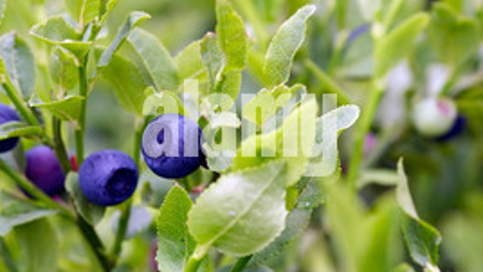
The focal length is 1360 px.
For my lab report, what is the width of the pale green new leaf at column 240, row 211? 0.9 centimeters
From where this photo was taken, how far away is the blueberry at column 172, row 146? 17.2 centimeters
Estimate how far from the lens the pale green new leaf at column 240, row 211 is. 15.8 centimeters
